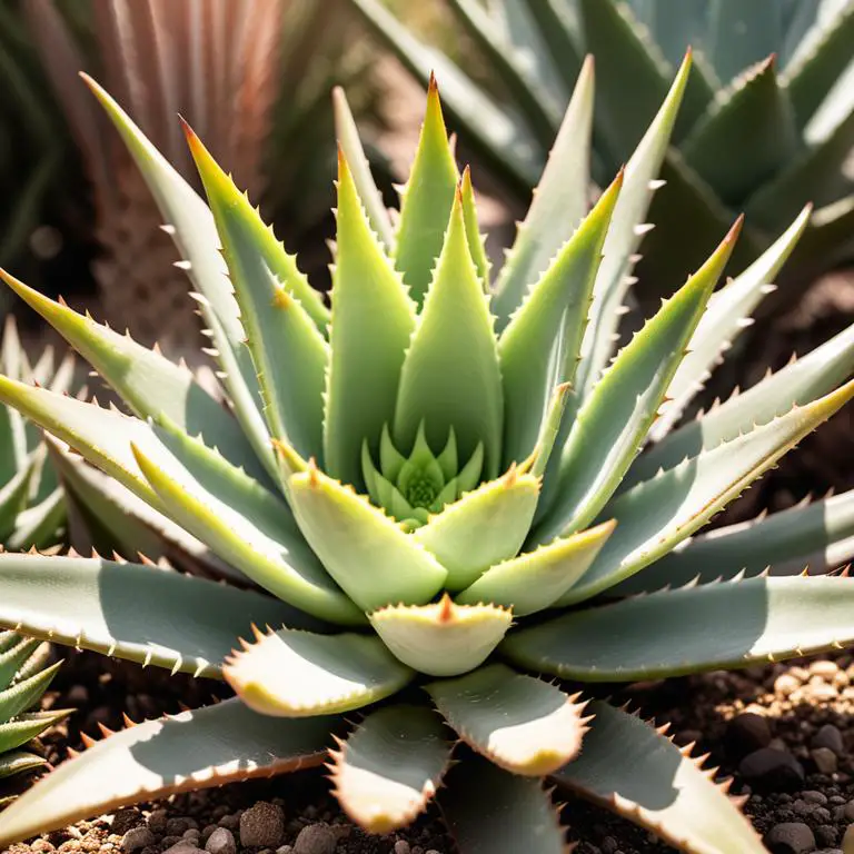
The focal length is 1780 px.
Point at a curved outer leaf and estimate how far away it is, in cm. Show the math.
Pixel: (199, 271)
Opposite edges: (82, 75), (272, 472)
Span in pixels = √((272 - 82)² + (472 - 75)²) = 440 px
Real span ≈ 22.7 cm
Depth = focal length × real span / span in pixels = 1780 × 22.7 / 440 = 91.8 cm
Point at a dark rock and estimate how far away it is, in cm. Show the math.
Pixel: (772, 771)
Opposite edges: (740, 764), (803, 776)
Span in pixels = √((803 - 740)² + (776 - 764)²) = 64 px
Real span ≈ 3.3 cm
Depth = focal length × real span / span in pixels = 1780 × 3.3 / 64 = 91.8 cm
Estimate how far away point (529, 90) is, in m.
1.20
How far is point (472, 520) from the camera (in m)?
0.80
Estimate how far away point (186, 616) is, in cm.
85.2
